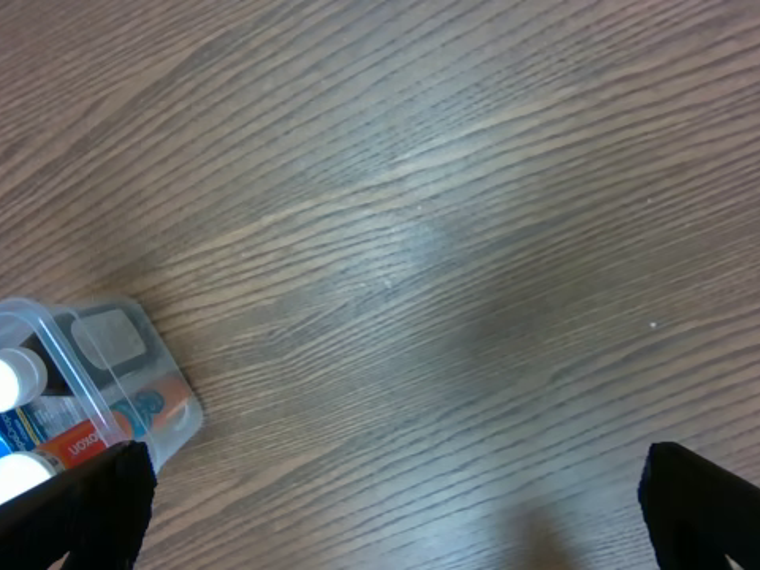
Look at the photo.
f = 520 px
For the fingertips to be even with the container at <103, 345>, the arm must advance 0.191 metres.
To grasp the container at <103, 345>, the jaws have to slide left.
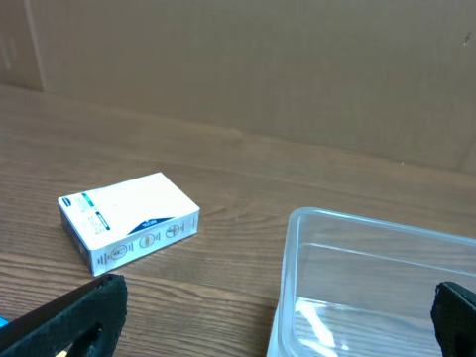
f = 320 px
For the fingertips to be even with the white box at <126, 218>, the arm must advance 0.180 metres.
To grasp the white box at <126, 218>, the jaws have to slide left.
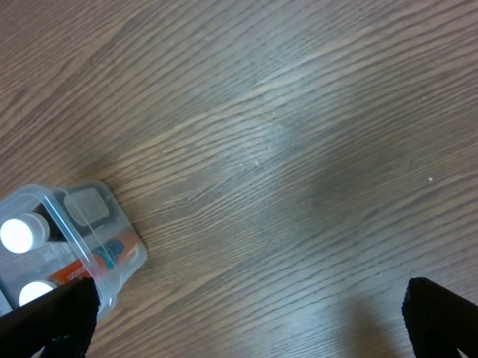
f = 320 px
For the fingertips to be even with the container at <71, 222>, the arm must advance 0.170 metres.
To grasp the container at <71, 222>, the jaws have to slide left.
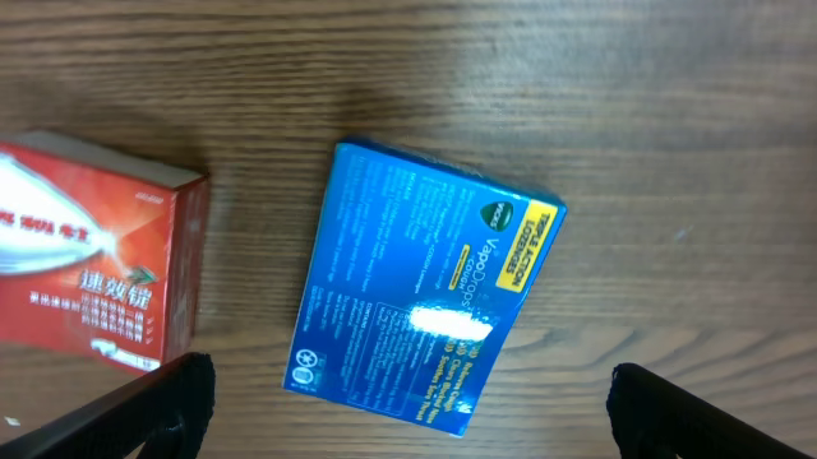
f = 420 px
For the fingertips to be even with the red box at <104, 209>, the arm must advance 0.066 metres.
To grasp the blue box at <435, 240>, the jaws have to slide right.
